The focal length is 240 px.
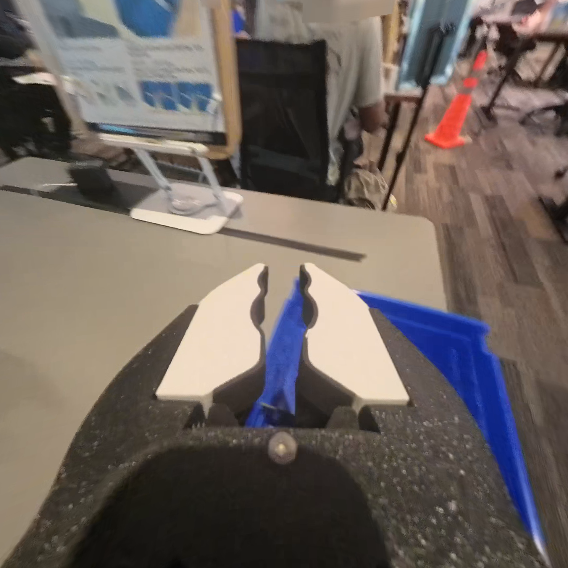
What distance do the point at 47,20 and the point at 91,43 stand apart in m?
0.071

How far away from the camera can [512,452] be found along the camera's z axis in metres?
0.182

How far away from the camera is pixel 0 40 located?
153.4 centimetres

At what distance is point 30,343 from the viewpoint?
13.91 inches

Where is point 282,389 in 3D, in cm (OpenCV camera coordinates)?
(-0.2, 12.8, 28.9)

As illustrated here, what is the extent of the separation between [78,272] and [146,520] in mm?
543

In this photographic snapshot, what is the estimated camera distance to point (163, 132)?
412mm

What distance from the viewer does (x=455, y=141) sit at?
250.8cm

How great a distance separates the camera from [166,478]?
1.76 inches

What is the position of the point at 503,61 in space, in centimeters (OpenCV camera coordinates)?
(354.6, -358.4, 384.7)

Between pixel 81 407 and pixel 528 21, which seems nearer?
pixel 81 407

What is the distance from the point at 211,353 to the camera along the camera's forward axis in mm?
74

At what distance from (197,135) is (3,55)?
97.88 inches

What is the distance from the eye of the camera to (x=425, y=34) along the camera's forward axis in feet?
2.663

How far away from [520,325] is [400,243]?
1207 millimetres

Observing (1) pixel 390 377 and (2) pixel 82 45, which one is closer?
(1) pixel 390 377

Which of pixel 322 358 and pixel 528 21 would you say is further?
pixel 528 21

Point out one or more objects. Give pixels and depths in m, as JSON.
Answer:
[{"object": "blue bin", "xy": [436, 338], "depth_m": 0.285}, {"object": "orange cone", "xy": [451, 113], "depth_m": 2.385}]
